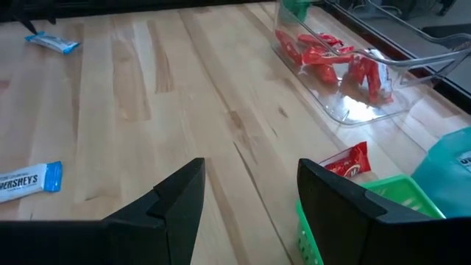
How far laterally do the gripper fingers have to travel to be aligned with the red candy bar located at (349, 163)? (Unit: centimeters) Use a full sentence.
In the left-right direction, the red candy bar located at (349, 163) is displaced from the claw by 11.2 centimeters right.
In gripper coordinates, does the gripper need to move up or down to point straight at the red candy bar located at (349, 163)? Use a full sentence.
In the gripper frame, pointing straight at the red candy bar located at (349, 163) requires the gripper to move down.
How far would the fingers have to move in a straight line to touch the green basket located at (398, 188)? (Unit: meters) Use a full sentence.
Measured from the fingertips, the green basket located at (398, 188) is 0.170 meters away.
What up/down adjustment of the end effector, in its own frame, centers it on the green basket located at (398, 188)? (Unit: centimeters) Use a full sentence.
For the arm to point straight at the green basket located at (398, 188), its up/down shift in the end effector's frame is 6.5 centimeters down.
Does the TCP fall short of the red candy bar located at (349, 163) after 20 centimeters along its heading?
no
